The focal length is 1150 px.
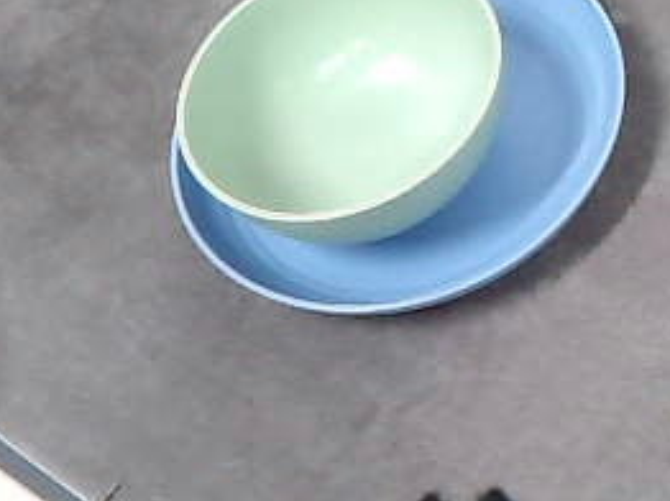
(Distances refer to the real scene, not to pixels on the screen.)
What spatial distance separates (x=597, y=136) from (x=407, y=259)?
0.093m

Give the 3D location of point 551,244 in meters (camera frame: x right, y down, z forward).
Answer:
(0.087, -0.003, 0.456)

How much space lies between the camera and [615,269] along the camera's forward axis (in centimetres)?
44.0

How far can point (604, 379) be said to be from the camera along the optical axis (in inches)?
16.45

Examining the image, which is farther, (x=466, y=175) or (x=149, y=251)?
(x=149, y=251)

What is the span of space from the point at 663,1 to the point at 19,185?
31.4 centimetres

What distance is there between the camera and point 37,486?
1.575ft

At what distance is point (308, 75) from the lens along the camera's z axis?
0.514 m

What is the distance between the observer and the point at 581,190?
447 millimetres

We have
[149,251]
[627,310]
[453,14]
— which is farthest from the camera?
[149,251]

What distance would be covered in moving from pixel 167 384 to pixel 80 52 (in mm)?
209

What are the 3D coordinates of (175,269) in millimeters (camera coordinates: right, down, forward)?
(-69, 8, 514)

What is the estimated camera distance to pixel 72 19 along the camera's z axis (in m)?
0.622

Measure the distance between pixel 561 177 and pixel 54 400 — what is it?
230 millimetres

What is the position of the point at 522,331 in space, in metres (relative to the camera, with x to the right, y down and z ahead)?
(0.072, 0.031, 0.440)

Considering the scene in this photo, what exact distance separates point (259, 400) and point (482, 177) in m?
0.128

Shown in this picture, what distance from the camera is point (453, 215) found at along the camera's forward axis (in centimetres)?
47.0

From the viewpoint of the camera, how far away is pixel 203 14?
595mm

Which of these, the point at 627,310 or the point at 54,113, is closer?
the point at 627,310

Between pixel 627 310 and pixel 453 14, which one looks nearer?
pixel 627 310

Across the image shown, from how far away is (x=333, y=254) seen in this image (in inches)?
18.91

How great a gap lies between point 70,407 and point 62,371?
19 millimetres

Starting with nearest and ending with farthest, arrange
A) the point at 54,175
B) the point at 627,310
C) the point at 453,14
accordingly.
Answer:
the point at 627,310 → the point at 453,14 → the point at 54,175
